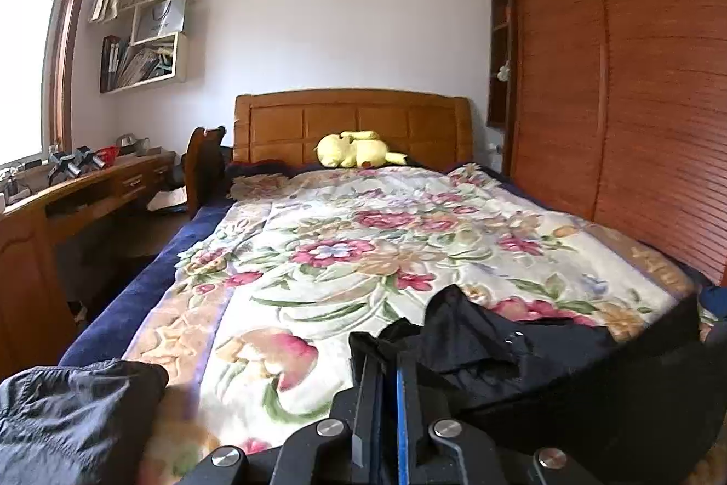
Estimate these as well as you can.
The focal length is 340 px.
[request] The yellow plush toy near 364,149: how long? No need to be exact. Tell me briefly.
[reply] I'd guess 38 cm.
[request] Which one is closer up, the floral blanket near 315,258 or the yellow plush toy near 364,149? Tell me briefly.
[reply] That's the floral blanket.
[request] If you stretched a string from the yellow plush toy near 364,149 straight to the floral blanket near 315,258, how long would it be? No need to be exact. Tell me briefly.
[reply] About 111 cm.
